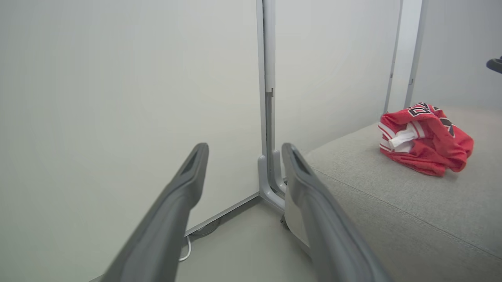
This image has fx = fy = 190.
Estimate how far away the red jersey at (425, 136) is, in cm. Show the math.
Actual size ≈ 14.2 cm
Endpoints: (411, 168), (438, 108)
Apparent size = √((438 − 411)² + (168 − 108)²) = 66 px
Distance = focal length × actual size / apparent size = 190 × 14.2 / 66 = 40.9 cm
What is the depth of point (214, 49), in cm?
56.2
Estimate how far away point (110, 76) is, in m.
0.432
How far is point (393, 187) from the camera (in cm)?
37.0
